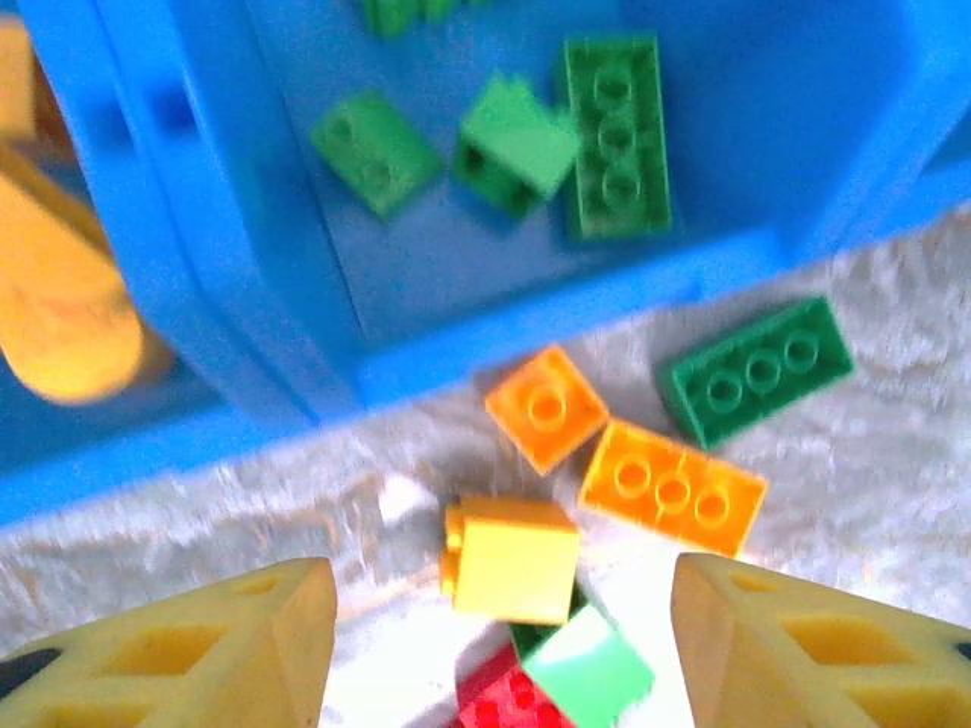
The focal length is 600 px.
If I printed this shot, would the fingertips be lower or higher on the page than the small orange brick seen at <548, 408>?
Lower.
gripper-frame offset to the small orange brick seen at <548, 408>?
Right by 0.6 inches, then down by 1.2 inches, then forward by 4.3 inches.
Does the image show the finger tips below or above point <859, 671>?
Above.
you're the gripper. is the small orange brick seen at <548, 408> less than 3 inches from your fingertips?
Nope.
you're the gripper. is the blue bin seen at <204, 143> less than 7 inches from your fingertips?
Yep.
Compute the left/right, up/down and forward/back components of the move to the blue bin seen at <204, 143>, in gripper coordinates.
Left by 2.0 inches, then up by 2.5 inches, then forward by 1.5 inches.
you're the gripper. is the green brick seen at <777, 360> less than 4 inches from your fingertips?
Nope.
